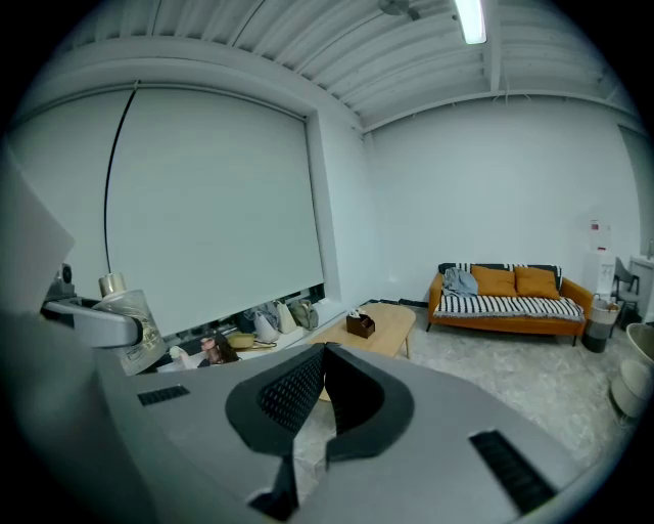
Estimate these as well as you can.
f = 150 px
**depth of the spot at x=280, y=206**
1.31 m

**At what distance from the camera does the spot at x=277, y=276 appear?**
1.30 m

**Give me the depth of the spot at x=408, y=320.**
1.00 m

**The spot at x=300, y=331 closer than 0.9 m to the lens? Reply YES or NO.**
NO

